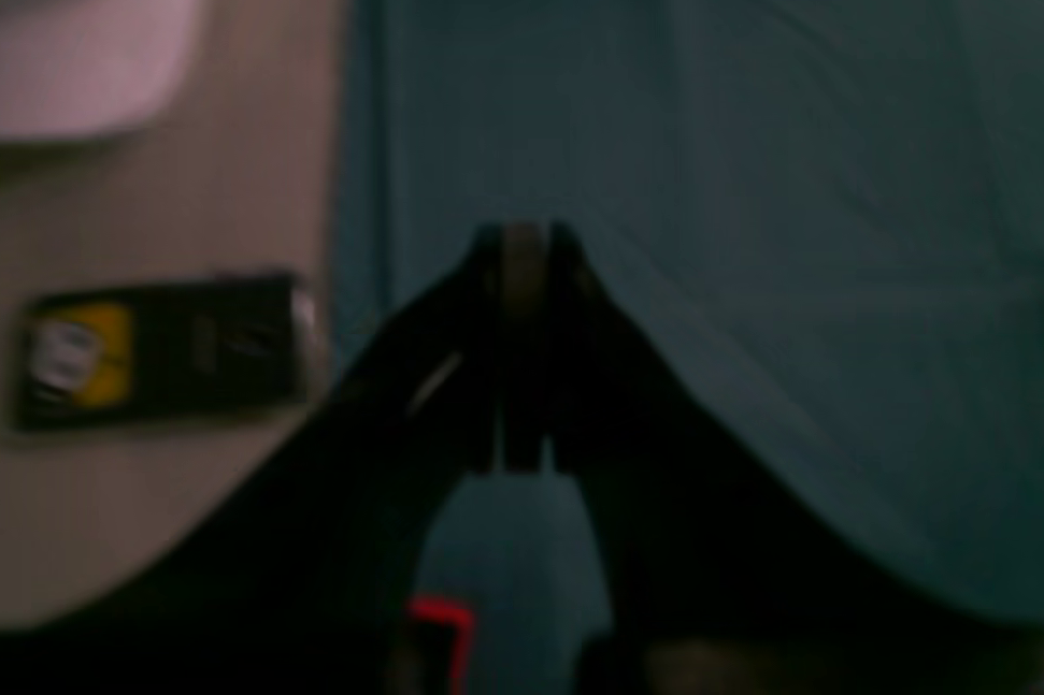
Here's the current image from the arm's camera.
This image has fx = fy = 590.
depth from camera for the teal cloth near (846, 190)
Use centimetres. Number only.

26.9

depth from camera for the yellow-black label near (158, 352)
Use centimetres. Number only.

27.5

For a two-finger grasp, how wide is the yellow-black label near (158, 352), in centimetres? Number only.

6.5

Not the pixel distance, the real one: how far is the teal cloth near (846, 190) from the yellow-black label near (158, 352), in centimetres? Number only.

33.0

